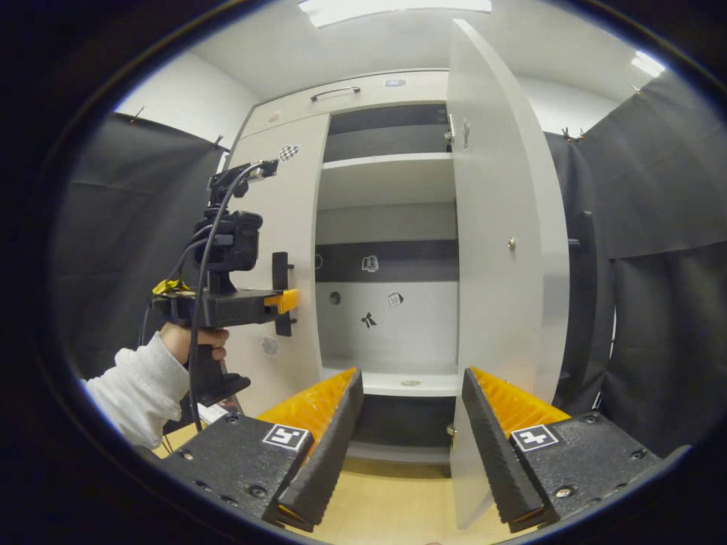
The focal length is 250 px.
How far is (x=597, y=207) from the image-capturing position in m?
0.621

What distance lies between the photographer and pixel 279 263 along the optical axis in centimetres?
36.2

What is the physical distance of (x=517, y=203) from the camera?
0.108 meters

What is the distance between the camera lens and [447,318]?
593 mm

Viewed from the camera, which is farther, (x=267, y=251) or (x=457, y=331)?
(x=457, y=331)

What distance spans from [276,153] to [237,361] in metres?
0.489

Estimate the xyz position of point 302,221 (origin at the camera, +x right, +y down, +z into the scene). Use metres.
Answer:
(-0.105, -0.096, 0.391)

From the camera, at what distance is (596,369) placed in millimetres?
595

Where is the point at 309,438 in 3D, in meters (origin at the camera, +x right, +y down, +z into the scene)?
(-0.024, 0.069, 0.069)

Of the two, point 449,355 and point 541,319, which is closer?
point 541,319

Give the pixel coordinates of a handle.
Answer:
(335,93)

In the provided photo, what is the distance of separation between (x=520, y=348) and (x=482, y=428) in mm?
53

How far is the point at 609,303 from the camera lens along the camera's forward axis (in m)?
0.585

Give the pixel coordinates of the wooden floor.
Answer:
(394,499)

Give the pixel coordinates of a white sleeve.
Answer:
[141,386]

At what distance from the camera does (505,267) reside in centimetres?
13.6

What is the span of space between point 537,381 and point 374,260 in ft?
1.925

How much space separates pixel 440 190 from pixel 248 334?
0.531m

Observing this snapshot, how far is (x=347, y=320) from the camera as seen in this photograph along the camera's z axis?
691 millimetres
